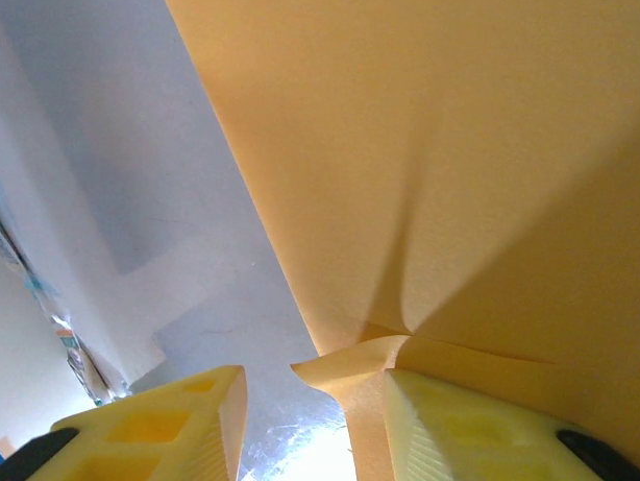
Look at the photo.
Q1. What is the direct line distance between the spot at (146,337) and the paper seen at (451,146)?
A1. 0.214 m.

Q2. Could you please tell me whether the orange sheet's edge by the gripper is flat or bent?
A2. The edge of the orange sheet by the gripper is bent.

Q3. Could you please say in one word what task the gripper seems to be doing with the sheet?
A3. Folding

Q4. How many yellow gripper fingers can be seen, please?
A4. There are two yellow gripper fingers in view.

